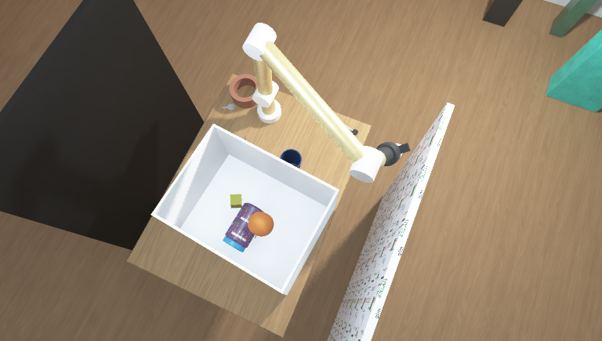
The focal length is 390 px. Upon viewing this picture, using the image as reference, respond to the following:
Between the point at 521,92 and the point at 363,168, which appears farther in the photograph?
the point at 521,92

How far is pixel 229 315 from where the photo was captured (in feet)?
5.85

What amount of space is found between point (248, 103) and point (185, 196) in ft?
1.28

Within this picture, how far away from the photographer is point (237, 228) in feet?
3.75

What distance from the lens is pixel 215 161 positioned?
4.025 ft

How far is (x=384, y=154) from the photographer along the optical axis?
0.99m

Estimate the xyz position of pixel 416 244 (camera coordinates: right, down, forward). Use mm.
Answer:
(549, 355, 1872)

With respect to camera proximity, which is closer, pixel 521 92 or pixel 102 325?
pixel 102 325

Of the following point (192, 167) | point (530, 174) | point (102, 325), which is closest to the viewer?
point (192, 167)

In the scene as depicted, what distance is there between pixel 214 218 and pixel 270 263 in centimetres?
22.9

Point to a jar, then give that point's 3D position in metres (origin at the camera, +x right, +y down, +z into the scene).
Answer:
[241, 228], at (-0.177, 0.170, 1.141)

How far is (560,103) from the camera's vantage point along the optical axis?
2.10 m

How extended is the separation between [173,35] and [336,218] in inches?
56.36

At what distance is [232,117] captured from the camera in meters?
1.35

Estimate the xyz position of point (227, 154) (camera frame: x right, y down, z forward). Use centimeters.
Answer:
(-24.4, -5.2, 129.3)

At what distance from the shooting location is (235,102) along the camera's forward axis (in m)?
1.34

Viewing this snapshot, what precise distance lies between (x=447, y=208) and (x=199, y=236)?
1254 millimetres

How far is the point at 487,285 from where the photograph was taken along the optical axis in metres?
1.81
